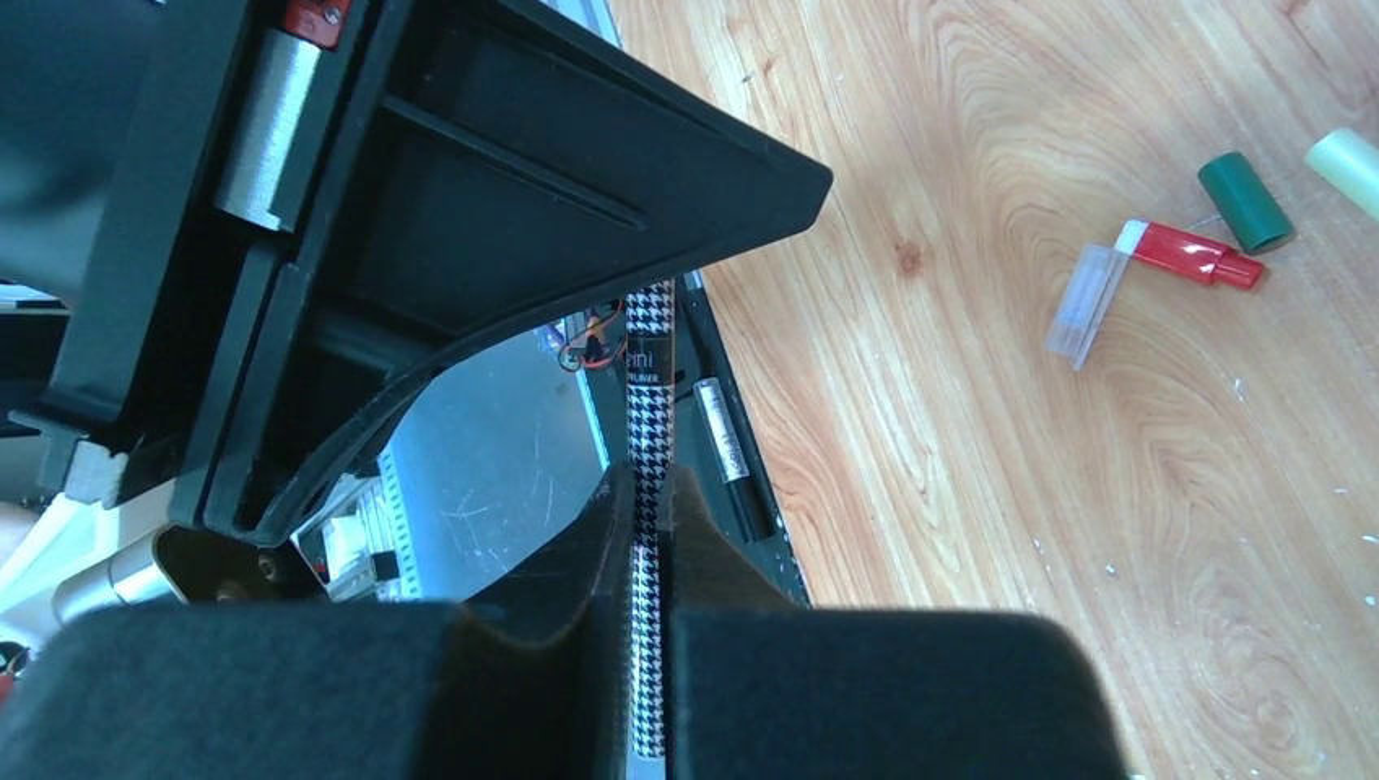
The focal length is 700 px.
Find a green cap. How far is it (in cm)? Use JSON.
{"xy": [1248, 207], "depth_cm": 21.1}
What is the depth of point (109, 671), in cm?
3.2
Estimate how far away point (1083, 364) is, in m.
0.254
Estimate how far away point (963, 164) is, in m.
0.284
